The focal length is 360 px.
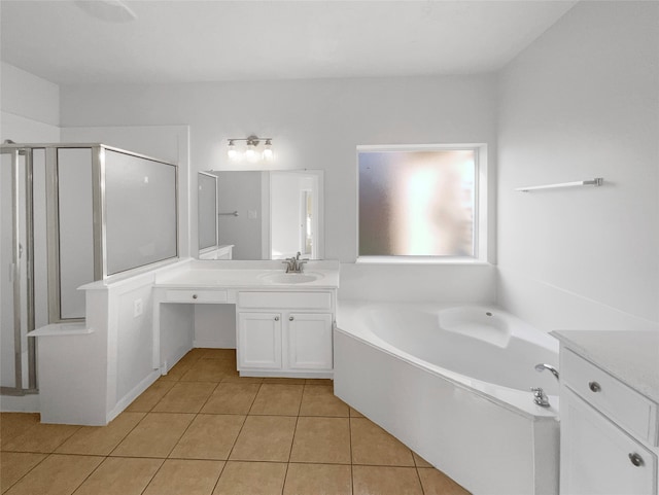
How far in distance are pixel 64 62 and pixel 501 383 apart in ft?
12.9

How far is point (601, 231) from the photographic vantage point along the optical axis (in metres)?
1.86

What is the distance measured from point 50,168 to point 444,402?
259 centimetres

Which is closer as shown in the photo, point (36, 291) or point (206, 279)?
point (36, 291)

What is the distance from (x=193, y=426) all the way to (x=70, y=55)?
272 centimetres

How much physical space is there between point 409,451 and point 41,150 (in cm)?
275

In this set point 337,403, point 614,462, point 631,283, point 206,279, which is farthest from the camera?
point 206,279

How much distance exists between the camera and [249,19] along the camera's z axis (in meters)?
2.16

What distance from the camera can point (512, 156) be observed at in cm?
277

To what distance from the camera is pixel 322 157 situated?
10.3 ft

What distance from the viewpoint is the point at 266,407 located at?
7.70 ft

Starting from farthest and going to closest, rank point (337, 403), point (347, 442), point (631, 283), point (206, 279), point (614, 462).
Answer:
point (206, 279)
point (337, 403)
point (347, 442)
point (631, 283)
point (614, 462)

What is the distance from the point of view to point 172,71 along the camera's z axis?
2910 mm

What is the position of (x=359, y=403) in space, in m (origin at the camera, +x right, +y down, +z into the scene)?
(0.19, 0.98, 2.27)

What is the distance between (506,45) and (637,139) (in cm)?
128

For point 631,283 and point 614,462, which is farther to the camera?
point 631,283

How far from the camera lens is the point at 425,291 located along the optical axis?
10.3 ft

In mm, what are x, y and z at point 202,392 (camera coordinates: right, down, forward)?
(-890, 1017, 2537)

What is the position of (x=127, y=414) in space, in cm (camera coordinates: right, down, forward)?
(-127, 104, 227)

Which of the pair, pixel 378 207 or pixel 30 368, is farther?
pixel 378 207

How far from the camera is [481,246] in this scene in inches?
126

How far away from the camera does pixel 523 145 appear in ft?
8.50

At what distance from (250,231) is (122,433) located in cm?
174
